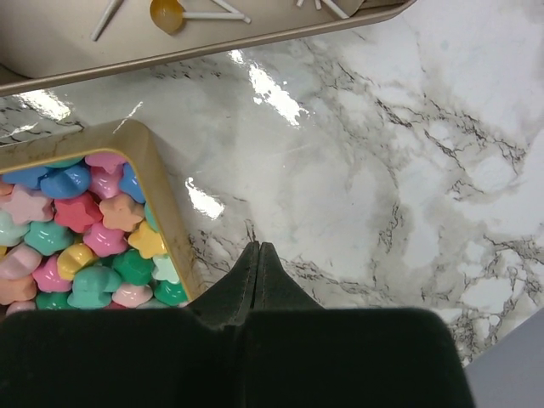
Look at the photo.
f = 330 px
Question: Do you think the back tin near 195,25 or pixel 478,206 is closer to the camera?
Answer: back tin near 195,25

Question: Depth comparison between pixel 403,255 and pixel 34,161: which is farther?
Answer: pixel 403,255

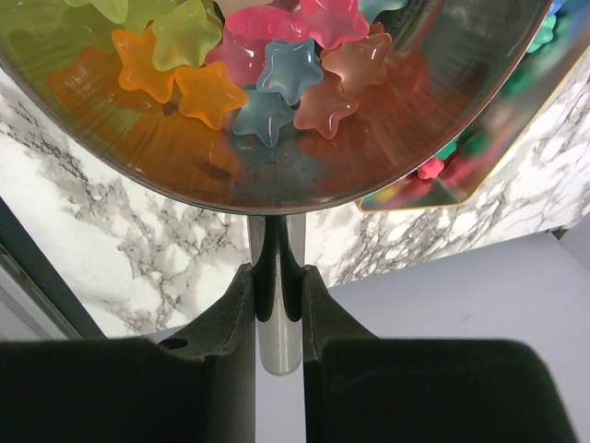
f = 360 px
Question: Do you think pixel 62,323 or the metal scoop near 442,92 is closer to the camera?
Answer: metal scoop near 442,92

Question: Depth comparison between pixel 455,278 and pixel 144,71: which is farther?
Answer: pixel 455,278

